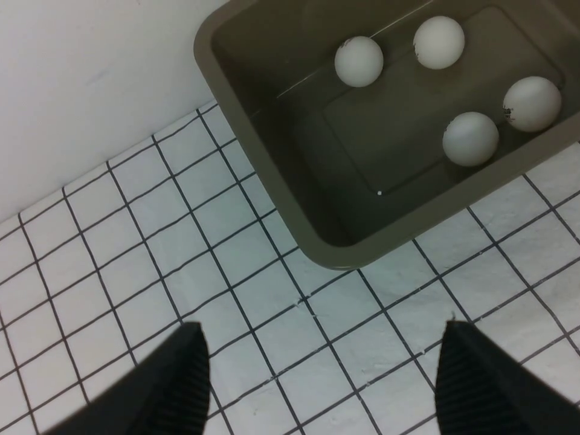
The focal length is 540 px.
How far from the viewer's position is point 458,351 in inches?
3.93

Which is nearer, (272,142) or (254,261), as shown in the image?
(272,142)

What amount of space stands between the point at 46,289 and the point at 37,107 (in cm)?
15.8

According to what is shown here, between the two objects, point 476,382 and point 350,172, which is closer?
point 476,382

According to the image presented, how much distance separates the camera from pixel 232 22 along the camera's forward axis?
0.41 meters

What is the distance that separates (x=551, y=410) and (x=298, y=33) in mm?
406

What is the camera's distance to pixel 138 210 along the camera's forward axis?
0.48 metres

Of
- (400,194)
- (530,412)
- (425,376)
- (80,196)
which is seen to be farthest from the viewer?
(80,196)

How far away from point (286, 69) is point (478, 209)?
198 mm

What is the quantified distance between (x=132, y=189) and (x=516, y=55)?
0.35m

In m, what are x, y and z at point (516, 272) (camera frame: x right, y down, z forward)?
(0.165, 0.040, 0.391)

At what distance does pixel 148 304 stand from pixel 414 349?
0.22 m

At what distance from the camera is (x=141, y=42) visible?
41.6 centimetres

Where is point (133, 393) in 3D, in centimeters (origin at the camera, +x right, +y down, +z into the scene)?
(-2.5, 2.8, 8.7)

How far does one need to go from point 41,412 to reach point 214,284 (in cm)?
17.0

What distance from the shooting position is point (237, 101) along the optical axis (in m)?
0.39

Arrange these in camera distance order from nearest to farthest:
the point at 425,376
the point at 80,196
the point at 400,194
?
1. the point at 425,376
2. the point at 400,194
3. the point at 80,196

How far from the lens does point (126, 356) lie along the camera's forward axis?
1.451ft

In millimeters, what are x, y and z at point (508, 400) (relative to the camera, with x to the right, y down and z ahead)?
(33, 28, 81)

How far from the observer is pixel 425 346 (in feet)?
1.27

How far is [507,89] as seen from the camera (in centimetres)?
43.5

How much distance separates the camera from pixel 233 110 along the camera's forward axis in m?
0.39

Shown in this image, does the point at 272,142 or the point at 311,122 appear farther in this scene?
the point at 311,122
